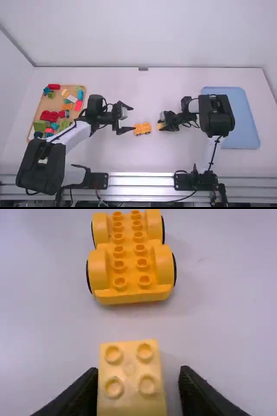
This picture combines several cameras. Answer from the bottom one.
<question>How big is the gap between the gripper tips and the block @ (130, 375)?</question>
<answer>1.7 cm away.</answer>
